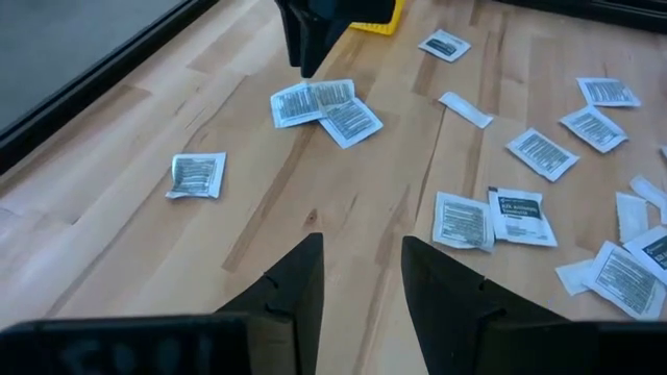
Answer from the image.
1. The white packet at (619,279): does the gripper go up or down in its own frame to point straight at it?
Down.
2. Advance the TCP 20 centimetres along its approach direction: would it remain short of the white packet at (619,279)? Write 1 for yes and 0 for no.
0
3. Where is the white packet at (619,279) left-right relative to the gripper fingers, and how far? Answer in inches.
8.3 inches right.
